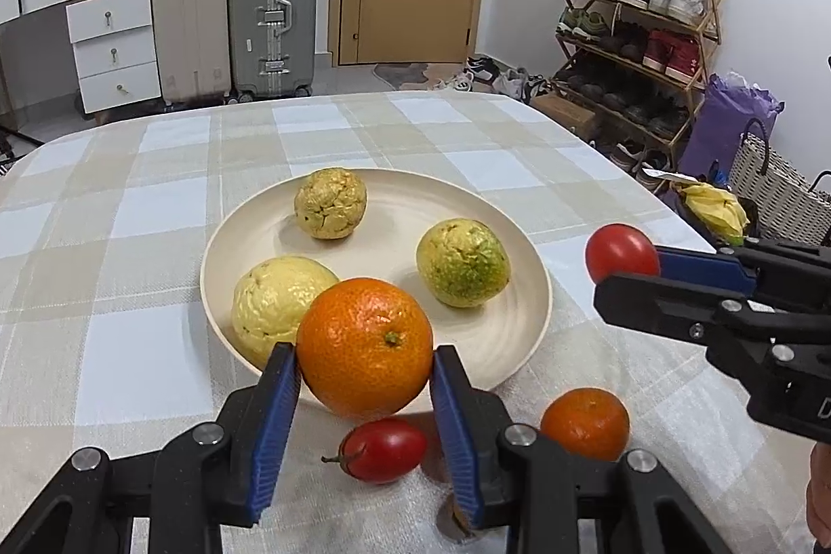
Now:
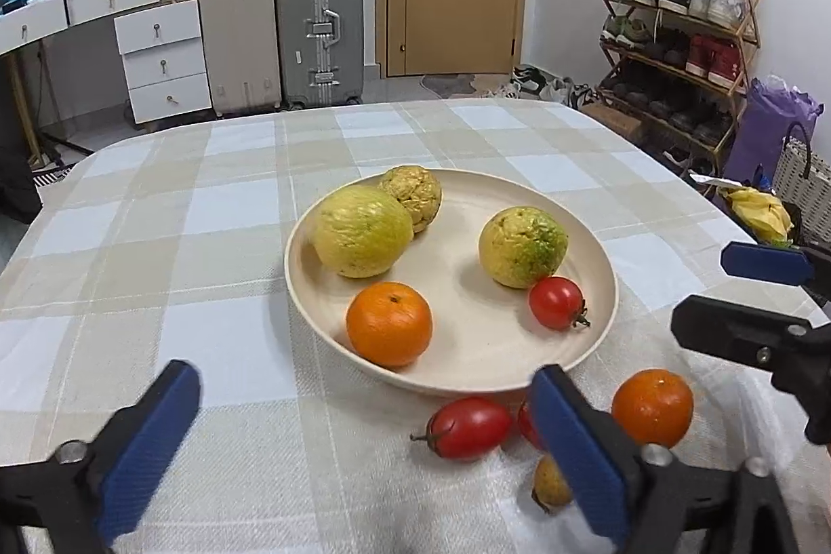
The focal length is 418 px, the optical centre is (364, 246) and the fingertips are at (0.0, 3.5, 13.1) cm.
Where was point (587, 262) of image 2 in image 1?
[520, 267]
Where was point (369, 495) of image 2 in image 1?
[283, 515]
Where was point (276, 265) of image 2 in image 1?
[196, 272]
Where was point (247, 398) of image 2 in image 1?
[166, 412]
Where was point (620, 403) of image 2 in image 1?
[549, 421]
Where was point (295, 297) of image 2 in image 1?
[209, 311]
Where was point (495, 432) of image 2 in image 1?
[412, 454]
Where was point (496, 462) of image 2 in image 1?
[415, 484]
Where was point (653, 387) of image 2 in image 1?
[585, 408]
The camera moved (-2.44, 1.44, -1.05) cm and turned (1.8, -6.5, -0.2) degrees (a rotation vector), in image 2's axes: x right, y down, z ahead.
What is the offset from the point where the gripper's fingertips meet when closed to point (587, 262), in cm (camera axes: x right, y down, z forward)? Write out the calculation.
Same point in image 1: (520, 267)
Lens distortion: large, but it has little effect on this depth
Without the rotation = (520, 267) rotated by (-1.8, 6.5, 0.2) degrees = (577, 282)
Disparity in y = 282 - 262 = 20 px
Pixels from centre = 282 - 246 = 36 px
Depth = (focal length * move down - pixels from centre * move ahead) / disparity = (418 * 1.44 - 36 * (-1.05)) / 20 = (601.92 - (-37.8)) / 20 = 639.72 / 20 = 32.0 cm
Right of the camera ≈ 19.0 cm
Down from the camera ≈ 1.3 cm
From the fingertips = (right, down, depth) - fingertips = (19.0, 1.3, 32.0) - (0.0, 3.5, 13.1) = (19.0, -2.2, 18.9) cm
Would the fingertips close on that exact spot? no
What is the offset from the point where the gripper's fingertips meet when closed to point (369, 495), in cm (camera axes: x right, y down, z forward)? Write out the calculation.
Same point in image 1: (283, 515)
Lens distortion: too large to triangulate
Estimated depth ≈ 19.1 cm
Right of the camera ≈ 0.2 cm
Down from the camera ≈ 13.0 cm
From the fingertips = (right, down, depth) - fingertips = (0.2, 13.0, 19.1) - (0.0, 3.5, 13.1) = (0.2, 9.5, 6.0) cm
Would the fingertips close on that exact spot? no
